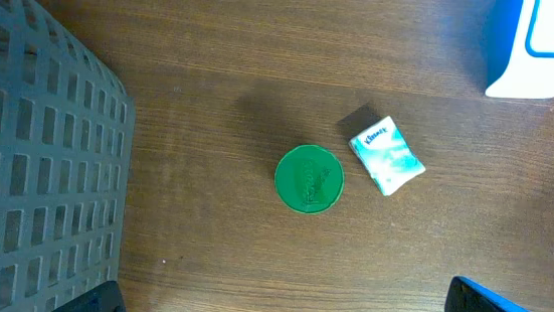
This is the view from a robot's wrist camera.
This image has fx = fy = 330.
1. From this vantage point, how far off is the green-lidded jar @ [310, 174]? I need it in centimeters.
The camera is 31.0 cm from the green-lidded jar @ [310, 174].
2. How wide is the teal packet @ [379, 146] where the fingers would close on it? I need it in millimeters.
Maybe 50 mm.
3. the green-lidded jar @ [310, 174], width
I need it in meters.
The green-lidded jar @ [310, 174]: about 0.065 m.
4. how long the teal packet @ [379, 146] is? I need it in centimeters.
I'd guess 7.3 cm.
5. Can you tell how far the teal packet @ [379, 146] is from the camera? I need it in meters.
0.360 m from the camera.
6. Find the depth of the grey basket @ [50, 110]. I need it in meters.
Its depth is about 0.241 m.
